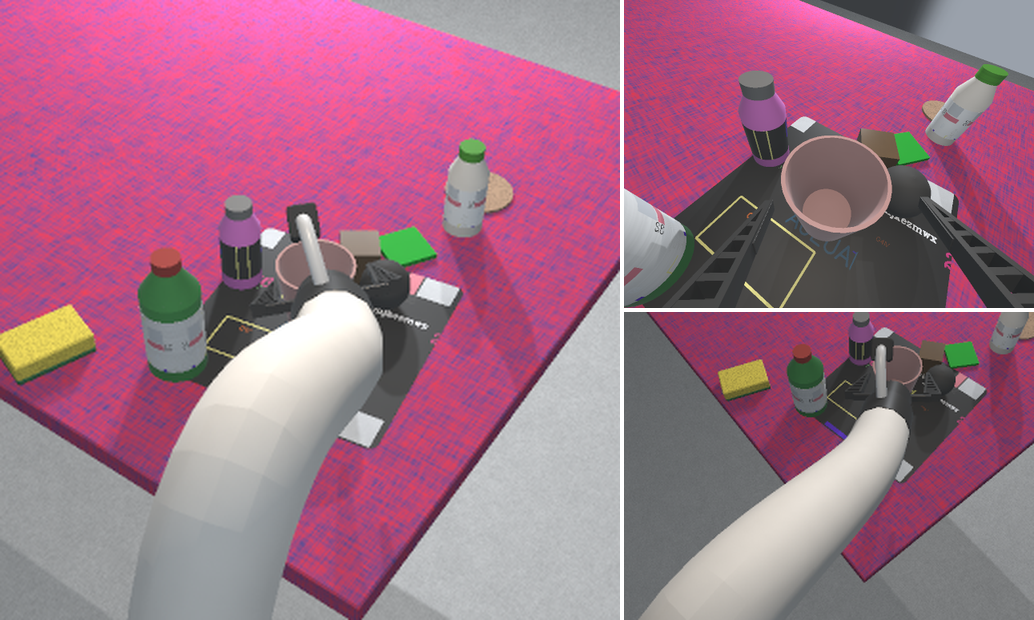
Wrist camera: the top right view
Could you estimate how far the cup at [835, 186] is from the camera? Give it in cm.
approximately 21 cm
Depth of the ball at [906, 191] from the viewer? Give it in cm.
approximately 17 cm
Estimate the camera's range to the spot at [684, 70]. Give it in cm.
approximately 34 cm
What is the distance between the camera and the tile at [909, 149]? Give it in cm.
approximately 27 cm
